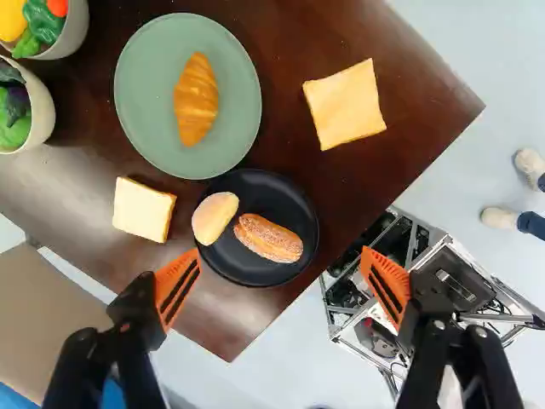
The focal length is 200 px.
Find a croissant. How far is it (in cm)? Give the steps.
Pixel: (196, 89)
Endpoints: (174, 99), (218, 99)
Size in the image = 218 - 174 = 44 px
Real size ≈ 6.9 cm
Depth = focal length * real size / size in the image = 200 * 6.9 / 44 = 31.4 cm
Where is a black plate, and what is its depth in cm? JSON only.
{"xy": [266, 193], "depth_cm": 39.6}
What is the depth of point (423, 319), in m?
0.110
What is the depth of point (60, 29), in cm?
28.8
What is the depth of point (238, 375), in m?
1.645
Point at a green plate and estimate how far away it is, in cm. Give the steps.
Pixel: (154, 57)
Endpoints: (123, 128), (252, 64)
Size in the image = sqrt((252 - 123)^2 + (128 - 64)^2) = 144 px
Real size ≈ 25.7 cm
Depth = focal length * real size / size in the image = 200 * 25.7 / 144 = 35.7 cm
